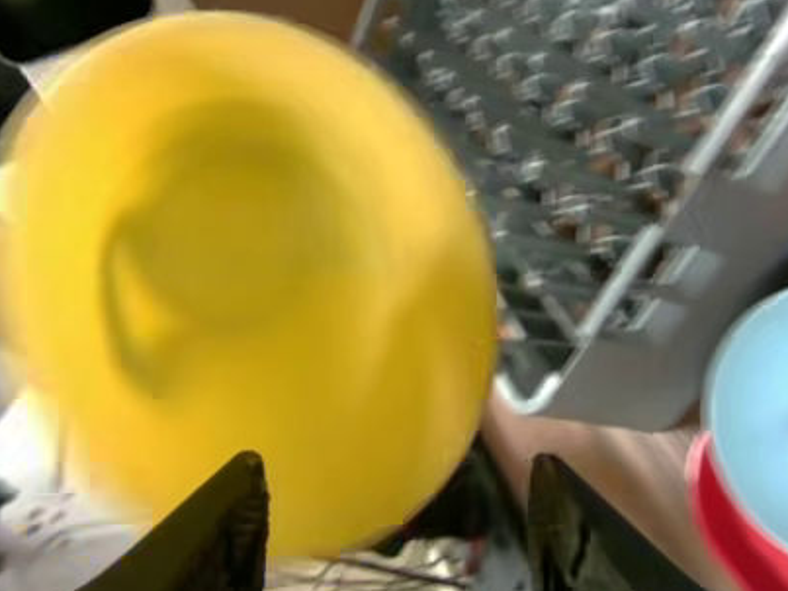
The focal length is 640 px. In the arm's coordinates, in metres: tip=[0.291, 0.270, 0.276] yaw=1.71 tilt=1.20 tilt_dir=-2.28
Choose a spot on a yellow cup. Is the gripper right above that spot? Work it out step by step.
Yellow cup: pixel (239, 263)
Spot straight below the gripper: right of the image
Gap right in the image: about -0.038 m
Gap up in the image: about 0.043 m
Image right, in the arm's axes = (cos(yaw), sin(yaw)) = (cos(1.71), sin(1.71)) = (-0.139, 0.990)
Image up, in the arm's axes = (-sin(yaw), cos(yaw)) = (-0.990, -0.139)
Move = gap right * image right + gap up * image up = -0.038 * (-0.139, 0.990) + 0.043 * (-0.990, -0.139) = (-0.037, -0.044) m
New position = tip + move = (0.291, 0.270) + (-0.037, -0.044) = (0.254, 0.226) m
Length of the move = sqrt((-0.037)^2 + (-0.044)^2) = 0.057 m
Lined up (within 0.02 m)? 0.057 >= 0.02, so no
